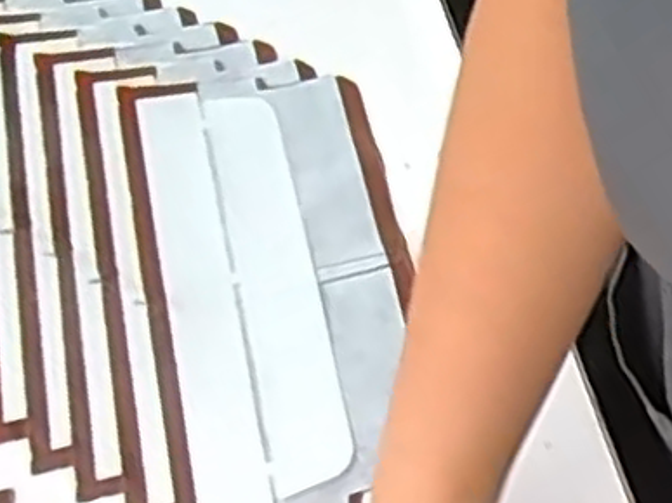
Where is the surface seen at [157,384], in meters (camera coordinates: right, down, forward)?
(-0.079, 0.060, 0.505)

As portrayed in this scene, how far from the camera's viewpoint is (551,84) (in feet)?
1.063

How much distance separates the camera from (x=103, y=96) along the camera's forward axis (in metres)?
0.580

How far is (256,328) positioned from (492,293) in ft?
0.659

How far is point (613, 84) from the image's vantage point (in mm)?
241

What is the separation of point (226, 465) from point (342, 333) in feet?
0.267

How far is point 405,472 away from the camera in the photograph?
35.0 cm

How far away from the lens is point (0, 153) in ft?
1.873

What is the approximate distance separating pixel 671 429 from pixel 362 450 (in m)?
0.139

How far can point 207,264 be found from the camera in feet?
1.748

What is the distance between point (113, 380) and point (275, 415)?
0.076 meters

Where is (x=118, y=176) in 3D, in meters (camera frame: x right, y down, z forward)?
(-0.108, -0.039, 0.560)

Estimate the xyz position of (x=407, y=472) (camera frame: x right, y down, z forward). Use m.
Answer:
(0.025, 0.072, 0.350)

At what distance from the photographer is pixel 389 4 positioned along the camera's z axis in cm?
70.7

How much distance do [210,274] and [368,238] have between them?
0.260 ft

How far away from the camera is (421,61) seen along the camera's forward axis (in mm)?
730

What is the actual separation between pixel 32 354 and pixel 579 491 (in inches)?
10.18

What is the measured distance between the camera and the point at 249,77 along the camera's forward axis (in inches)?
23.44
